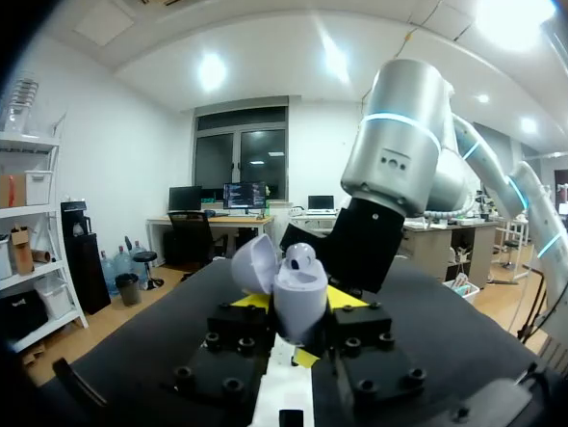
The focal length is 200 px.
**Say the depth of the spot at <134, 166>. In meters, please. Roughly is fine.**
2.02 m

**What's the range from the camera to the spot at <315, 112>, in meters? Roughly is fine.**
2.77 m

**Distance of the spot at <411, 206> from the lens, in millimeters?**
151 mm

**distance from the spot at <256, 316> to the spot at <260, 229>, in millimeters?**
2099 mm

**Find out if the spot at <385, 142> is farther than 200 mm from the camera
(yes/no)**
no

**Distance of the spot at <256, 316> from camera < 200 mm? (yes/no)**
yes

